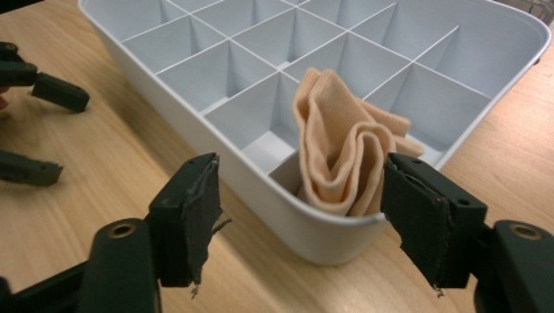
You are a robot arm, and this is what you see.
[request] The desk @ (79, 181) is how far from the camera? Answer in centimeters.
[reply] approx. 22.1 cm
[request] Give me the range from the camera to the point at (269, 51). Answer in centimeters.
[reply] approx. 27.5 cm
[request] The point at (101, 218) and the point at (344, 124): which is further from the camera?
[reply] the point at (101, 218)
[request] Determine whether the point at (254, 231) or the point at (153, 144) is closer to the camera.
[reply] the point at (254, 231)
[request] Judging from the image, how far is the point at (527, 159) from the desk @ (79, 181)? Answer in centimeters.
[reply] approx. 35.3 cm
